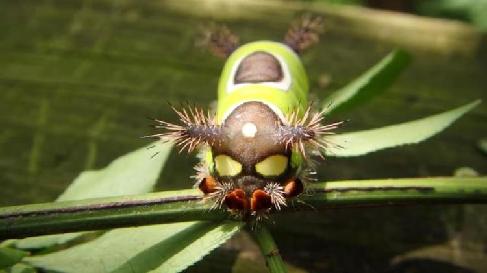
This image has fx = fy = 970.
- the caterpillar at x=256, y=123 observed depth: 8.8 centimetres
